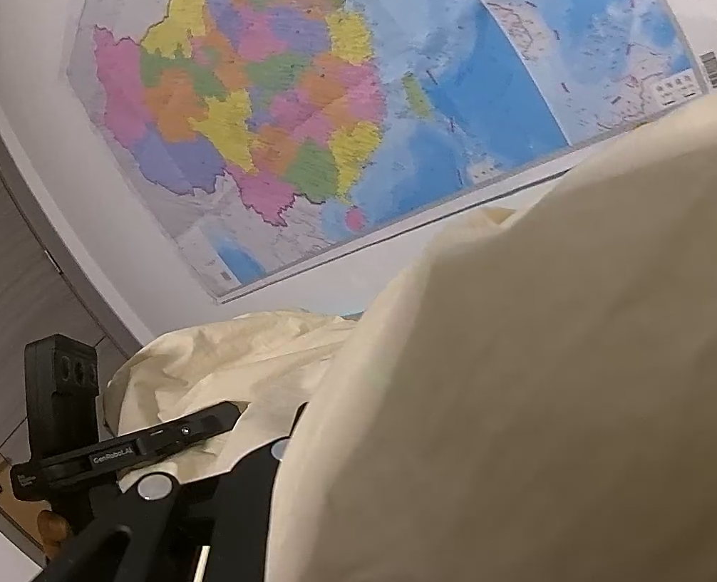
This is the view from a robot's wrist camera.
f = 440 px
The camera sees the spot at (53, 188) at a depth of 115 cm.
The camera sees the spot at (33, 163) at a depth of 114 cm.
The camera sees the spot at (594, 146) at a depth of 32 cm.
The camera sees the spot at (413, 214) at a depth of 48 cm.
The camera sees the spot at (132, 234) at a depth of 95 cm.
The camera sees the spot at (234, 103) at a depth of 50 cm.
